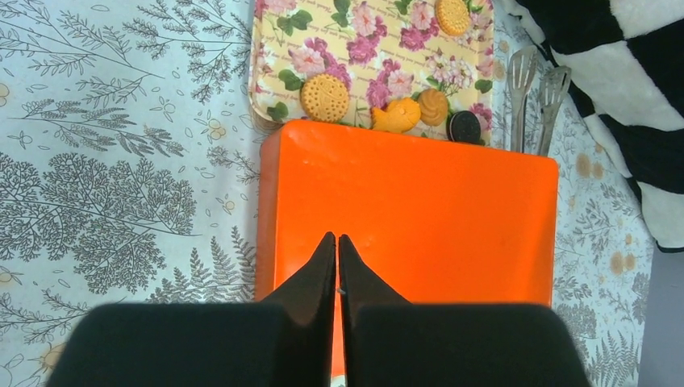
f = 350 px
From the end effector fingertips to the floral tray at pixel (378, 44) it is 0.294 meters.
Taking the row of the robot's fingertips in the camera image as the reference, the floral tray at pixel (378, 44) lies above it.
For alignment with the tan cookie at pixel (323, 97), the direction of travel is left.
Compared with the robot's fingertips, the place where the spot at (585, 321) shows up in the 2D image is lower.
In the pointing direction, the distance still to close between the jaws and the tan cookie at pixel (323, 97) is 0.205 meters.
